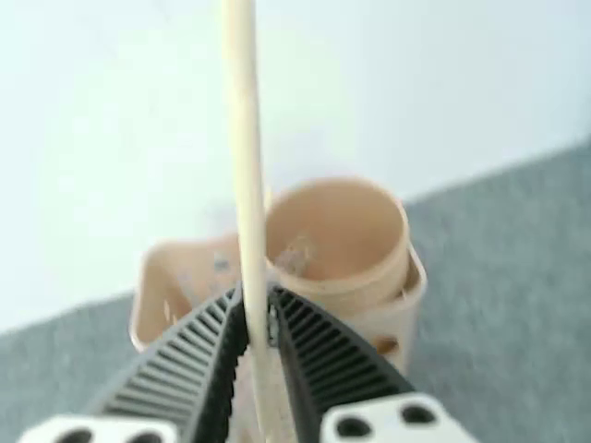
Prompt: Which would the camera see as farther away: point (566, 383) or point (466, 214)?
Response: Point (466, 214).

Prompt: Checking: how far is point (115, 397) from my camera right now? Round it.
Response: 3 inches.

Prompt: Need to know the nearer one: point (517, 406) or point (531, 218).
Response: Point (517, 406).

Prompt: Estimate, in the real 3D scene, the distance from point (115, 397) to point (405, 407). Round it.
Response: 2 inches.

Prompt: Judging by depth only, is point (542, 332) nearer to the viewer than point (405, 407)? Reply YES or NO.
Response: NO.

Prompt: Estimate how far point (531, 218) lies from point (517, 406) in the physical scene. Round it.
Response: 6 inches.

